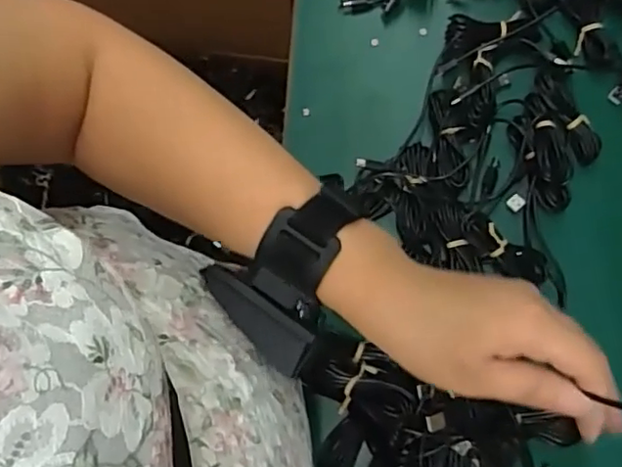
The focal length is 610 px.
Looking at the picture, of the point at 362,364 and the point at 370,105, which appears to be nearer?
the point at 362,364

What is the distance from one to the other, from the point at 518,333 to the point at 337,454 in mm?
277

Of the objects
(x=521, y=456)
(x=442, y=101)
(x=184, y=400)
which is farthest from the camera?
(x=442, y=101)

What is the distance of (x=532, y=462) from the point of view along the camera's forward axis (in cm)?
47.4

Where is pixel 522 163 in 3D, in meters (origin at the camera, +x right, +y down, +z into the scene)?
(0.187, -0.062, 0.528)

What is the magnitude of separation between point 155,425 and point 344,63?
0.44 m

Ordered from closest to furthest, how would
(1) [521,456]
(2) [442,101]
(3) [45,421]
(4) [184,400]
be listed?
1. (3) [45,421]
2. (4) [184,400]
3. (1) [521,456]
4. (2) [442,101]

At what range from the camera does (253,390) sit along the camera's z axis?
32.9 centimetres

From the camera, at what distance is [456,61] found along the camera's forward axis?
0.53 metres

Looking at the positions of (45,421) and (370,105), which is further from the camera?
(370,105)

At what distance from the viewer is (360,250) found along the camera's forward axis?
28.7cm

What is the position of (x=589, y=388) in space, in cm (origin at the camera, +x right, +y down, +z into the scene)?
(13.1, 7.3, 27.8)

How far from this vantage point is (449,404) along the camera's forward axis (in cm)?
45.5

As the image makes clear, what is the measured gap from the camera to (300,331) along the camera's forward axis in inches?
11.91

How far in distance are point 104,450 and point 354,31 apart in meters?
0.49

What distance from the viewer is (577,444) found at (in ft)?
1.55

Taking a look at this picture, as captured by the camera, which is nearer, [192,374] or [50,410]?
[50,410]

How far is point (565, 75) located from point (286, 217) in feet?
1.17

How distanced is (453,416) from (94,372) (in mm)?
342

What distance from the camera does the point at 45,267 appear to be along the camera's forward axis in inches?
7.03

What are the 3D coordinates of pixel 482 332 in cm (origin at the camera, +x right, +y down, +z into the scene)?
(7.7, 4.4, 26.7)

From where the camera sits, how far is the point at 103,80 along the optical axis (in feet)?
0.94

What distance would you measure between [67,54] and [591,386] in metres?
0.28
